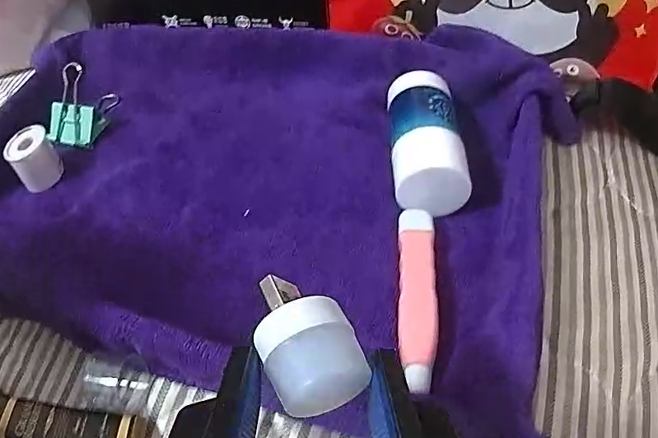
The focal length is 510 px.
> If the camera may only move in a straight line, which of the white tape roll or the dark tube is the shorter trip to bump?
the dark tube
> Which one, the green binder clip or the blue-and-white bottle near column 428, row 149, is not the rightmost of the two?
the green binder clip
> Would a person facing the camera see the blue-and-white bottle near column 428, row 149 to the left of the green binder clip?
yes
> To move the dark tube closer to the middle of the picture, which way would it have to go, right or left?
right
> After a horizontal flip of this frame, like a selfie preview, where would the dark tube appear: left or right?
right
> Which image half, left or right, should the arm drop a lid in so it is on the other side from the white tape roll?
right
